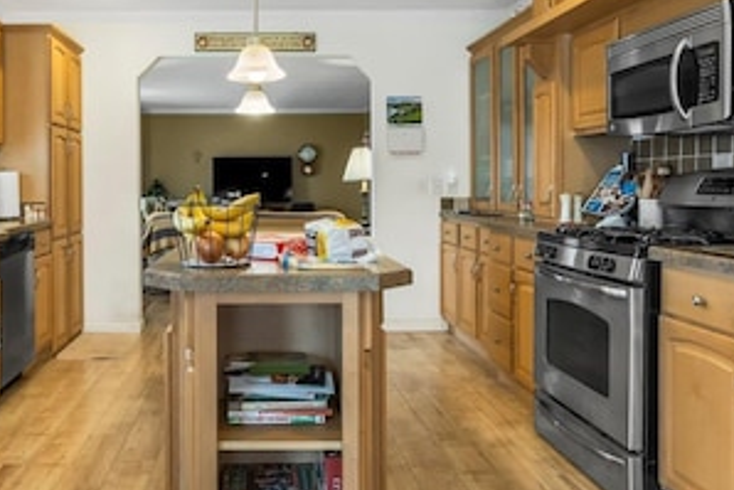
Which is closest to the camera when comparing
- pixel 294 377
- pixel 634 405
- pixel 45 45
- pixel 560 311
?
pixel 294 377

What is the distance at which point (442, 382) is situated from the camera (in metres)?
4.09

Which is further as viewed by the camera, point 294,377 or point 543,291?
point 543,291

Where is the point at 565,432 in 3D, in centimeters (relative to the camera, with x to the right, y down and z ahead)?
(77, 74, 302)

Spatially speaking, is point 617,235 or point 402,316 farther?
point 402,316

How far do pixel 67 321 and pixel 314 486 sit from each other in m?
3.22

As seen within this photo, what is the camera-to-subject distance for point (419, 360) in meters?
4.56

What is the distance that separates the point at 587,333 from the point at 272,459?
56.5 inches

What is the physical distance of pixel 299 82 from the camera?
8677 mm

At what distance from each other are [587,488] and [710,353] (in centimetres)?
80

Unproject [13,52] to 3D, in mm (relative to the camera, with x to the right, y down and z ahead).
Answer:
(-2253, -1222, 4033)

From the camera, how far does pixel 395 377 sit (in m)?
4.16

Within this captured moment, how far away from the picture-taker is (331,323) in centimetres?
204

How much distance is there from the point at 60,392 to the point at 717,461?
9.81 ft

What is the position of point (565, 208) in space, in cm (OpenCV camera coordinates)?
(102, -21, 389)

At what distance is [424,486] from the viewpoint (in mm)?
2713

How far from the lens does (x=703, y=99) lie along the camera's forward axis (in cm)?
272

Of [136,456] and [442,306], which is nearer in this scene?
[136,456]

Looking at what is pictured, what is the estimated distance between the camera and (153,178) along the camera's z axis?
447 inches

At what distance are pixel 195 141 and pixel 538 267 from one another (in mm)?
9215

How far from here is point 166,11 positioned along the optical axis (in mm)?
4848

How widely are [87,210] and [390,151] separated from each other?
234cm

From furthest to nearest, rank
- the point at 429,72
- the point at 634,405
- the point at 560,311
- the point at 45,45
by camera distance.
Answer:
the point at 429,72 > the point at 45,45 > the point at 560,311 > the point at 634,405
